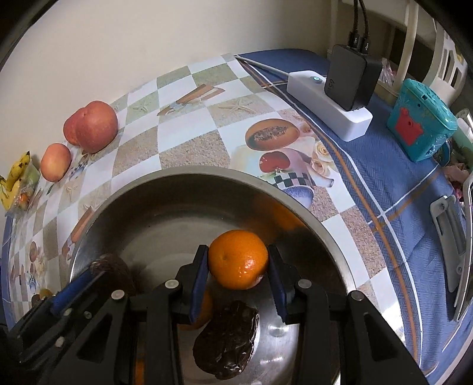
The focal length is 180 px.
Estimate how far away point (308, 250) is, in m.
0.105
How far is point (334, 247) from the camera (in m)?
0.092
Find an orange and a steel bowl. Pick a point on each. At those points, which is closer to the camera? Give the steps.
Orange: at (237, 253), depth ≈ 9.9 cm
Steel bowl: at (155, 222), depth ≈ 14.5 cm
Comparison: 9.9 < 14.5
Answer: orange
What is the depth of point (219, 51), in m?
0.281
